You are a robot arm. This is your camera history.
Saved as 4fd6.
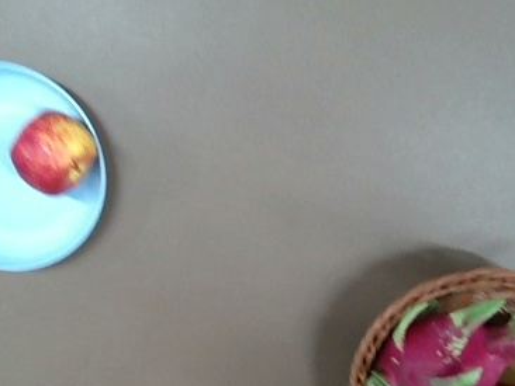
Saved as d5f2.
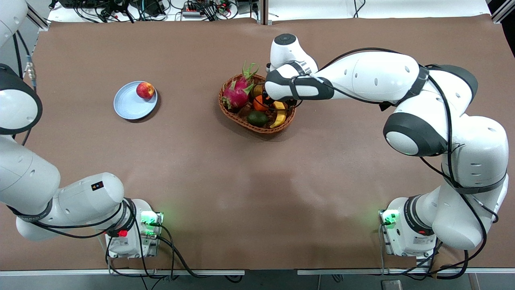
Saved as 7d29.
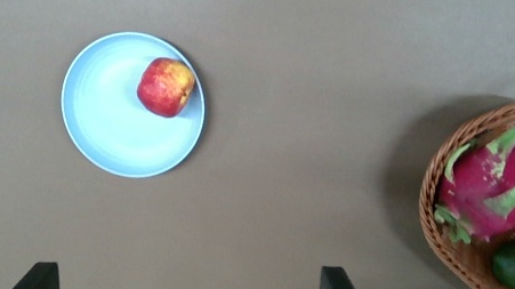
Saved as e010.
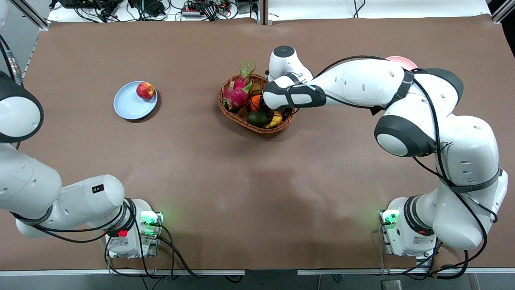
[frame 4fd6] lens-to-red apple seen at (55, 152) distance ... 18.4 in.
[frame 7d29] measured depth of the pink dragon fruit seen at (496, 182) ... 18.5 in.
